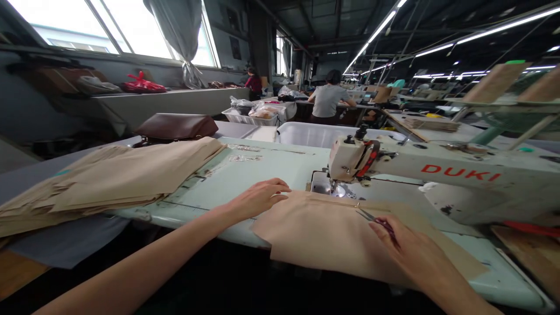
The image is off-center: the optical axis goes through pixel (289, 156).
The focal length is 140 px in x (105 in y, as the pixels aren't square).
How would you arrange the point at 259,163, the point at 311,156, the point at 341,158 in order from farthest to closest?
the point at 311,156 → the point at 259,163 → the point at 341,158

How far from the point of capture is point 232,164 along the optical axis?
50.0 centimetres

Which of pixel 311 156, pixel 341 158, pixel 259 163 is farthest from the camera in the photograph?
pixel 311 156

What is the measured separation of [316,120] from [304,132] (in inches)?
25.00

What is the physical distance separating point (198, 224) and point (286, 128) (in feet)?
3.690

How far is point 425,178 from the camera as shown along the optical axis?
10.04 inches

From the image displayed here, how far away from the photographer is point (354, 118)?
2.301m

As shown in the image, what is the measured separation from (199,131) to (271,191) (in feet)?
2.209

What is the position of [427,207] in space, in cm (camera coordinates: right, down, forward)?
(37.1, 18.2, 36.3)

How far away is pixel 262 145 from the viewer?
2.138ft

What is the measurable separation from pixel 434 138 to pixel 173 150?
4.955ft

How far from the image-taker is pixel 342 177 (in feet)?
1.035

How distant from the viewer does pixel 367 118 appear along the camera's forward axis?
3.363 metres

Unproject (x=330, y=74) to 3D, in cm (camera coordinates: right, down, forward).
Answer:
(45.4, -121.2, 150.5)

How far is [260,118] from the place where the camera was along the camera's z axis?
4.625 feet

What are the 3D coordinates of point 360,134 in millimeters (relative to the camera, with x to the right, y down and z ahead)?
(140, -58, 270)

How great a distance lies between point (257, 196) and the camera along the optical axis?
0.240m

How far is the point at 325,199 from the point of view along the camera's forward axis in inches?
14.38

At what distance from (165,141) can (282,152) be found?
0.618m

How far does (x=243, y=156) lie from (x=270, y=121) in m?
1.061

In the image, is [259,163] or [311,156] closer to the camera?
[259,163]

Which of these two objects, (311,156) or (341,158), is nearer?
(341,158)
